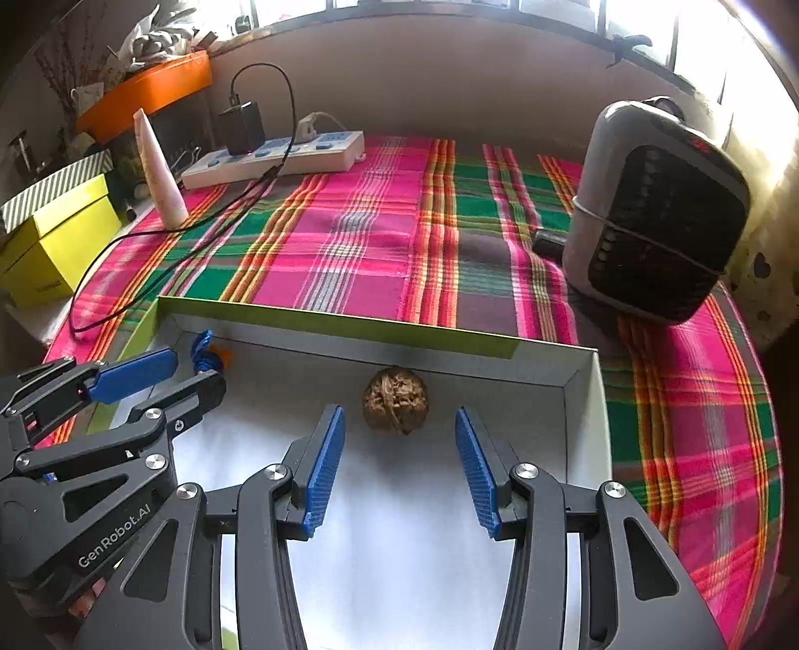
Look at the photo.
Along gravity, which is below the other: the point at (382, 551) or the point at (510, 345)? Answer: The point at (382, 551)
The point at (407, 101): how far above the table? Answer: ~4.3 cm
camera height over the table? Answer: ~13.5 cm
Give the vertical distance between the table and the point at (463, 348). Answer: ~2.5 cm
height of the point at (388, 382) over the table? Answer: ~2.4 cm
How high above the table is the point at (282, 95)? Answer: ~7.3 cm
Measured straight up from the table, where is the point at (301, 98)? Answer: ~6.1 cm
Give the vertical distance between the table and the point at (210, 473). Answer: ~0.0 cm
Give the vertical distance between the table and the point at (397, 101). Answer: ~4.3 cm
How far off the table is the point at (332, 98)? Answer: ~5.4 cm
